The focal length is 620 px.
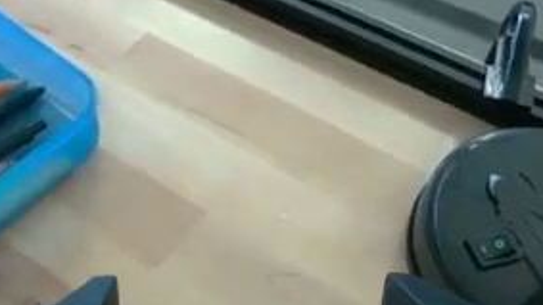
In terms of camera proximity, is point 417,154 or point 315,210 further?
point 417,154

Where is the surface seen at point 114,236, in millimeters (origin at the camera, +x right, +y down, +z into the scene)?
(-80, 43, 308)

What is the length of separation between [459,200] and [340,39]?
13.9 centimetres

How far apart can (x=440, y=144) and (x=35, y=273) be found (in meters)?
0.23

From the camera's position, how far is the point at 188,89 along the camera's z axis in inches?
14.70

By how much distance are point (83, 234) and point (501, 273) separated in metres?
0.20

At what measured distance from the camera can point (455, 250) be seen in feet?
0.94

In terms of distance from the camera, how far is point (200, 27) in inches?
15.98

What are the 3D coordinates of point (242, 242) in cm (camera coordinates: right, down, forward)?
(-1.5, 4.5, 31.1)

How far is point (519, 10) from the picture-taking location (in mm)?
373

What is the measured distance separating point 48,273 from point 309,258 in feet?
0.42

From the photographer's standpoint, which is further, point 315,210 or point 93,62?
point 93,62

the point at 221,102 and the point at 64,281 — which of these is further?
the point at 221,102

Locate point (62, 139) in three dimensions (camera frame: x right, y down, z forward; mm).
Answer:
(-103, -7, 301)

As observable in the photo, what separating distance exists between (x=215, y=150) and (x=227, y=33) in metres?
0.10

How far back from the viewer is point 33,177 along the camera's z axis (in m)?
0.30

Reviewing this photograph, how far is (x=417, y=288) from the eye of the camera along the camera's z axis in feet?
0.33

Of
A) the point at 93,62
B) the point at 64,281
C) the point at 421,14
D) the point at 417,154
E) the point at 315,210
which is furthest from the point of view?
the point at 421,14

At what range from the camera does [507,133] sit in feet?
1.07

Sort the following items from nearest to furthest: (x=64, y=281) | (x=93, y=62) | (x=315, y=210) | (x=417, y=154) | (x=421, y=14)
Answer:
(x=64, y=281), (x=315, y=210), (x=417, y=154), (x=93, y=62), (x=421, y=14)

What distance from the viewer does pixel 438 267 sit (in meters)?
0.28

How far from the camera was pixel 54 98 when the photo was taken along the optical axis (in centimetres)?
35.3

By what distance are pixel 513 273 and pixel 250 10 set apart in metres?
0.23
